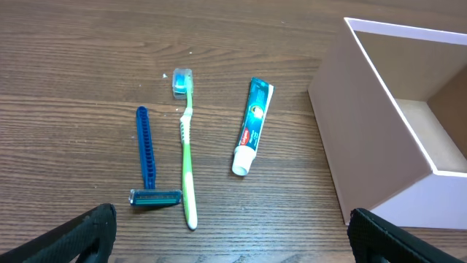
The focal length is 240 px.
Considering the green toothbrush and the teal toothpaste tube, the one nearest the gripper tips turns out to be the green toothbrush.
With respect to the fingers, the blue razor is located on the left.
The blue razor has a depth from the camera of 8.6 in.
